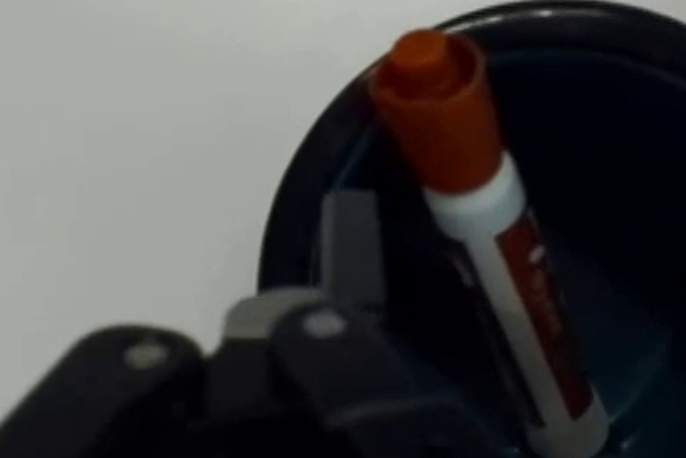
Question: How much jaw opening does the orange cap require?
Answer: about 17 millimetres

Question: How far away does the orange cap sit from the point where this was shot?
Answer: about 183 millimetres

